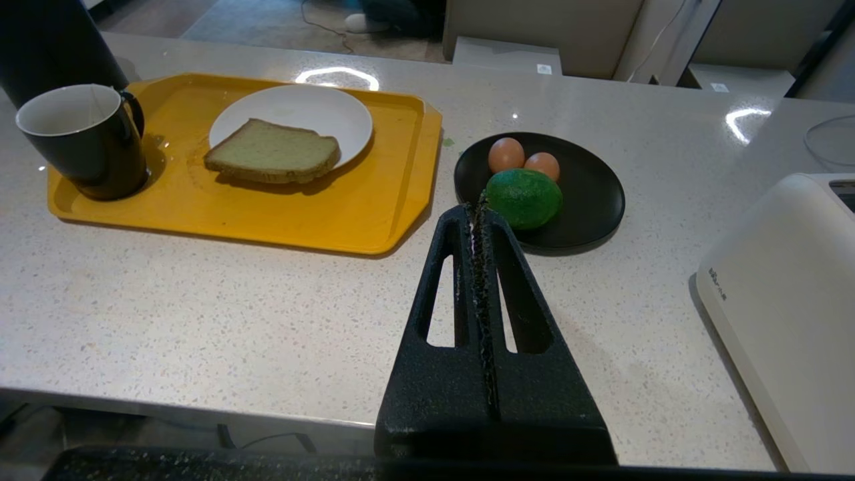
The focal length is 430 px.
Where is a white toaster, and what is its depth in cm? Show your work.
Position in the image: (787, 293)
Edges: (775, 184), (775, 443)
Size in the image = 443 − 184 = 259 px
Real size ≈ 20.8 cm
Distance from the camera = focal length × real size ÷ size in the image = 430 × 20.8 ÷ 259 = 34.5 cm
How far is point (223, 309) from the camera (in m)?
0.41
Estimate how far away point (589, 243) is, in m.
0.46
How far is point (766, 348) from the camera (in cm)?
34.6
